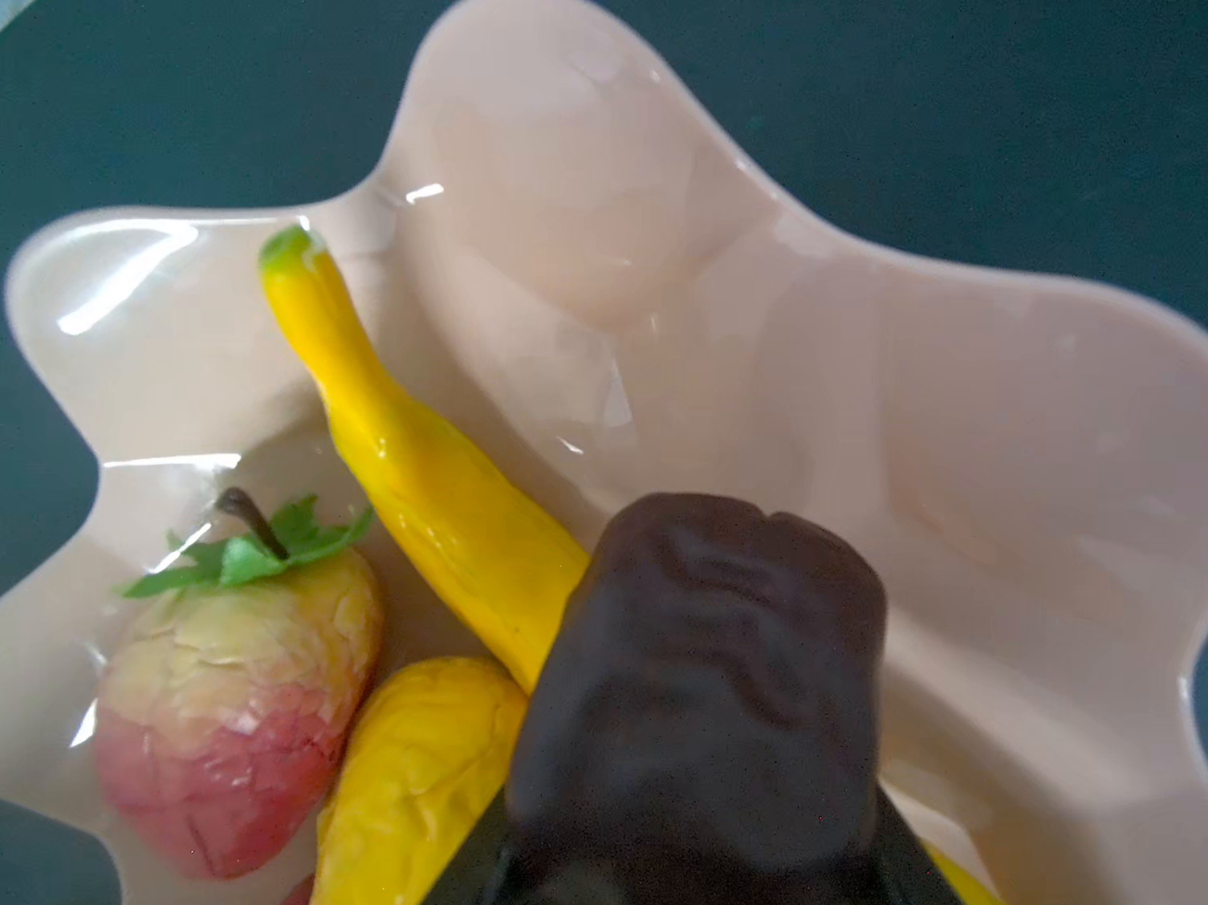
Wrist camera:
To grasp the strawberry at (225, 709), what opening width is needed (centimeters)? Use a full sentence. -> The strawberry at (225, 709) is approximately 4.8 cm in width.
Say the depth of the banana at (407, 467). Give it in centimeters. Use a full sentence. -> The photo places the banana at (407, 467) at a depth of 10.8 cm.
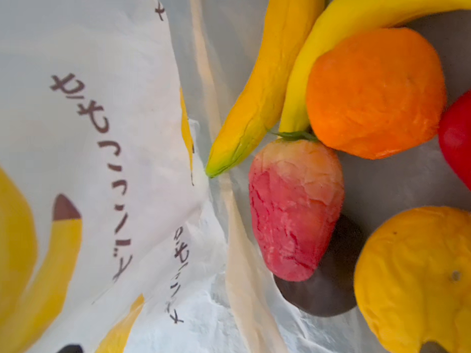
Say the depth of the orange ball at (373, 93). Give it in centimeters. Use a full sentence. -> The photo places the orange ball at (373, 93) at a depth of 13.5 cm.
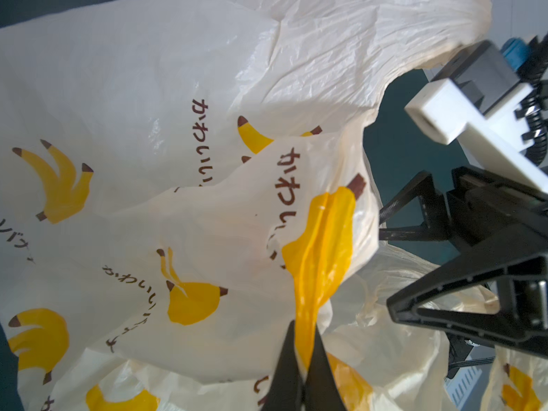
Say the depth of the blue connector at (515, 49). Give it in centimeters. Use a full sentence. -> The photo places the blue connector at (515, 49) at a depth of 13.0 cm.
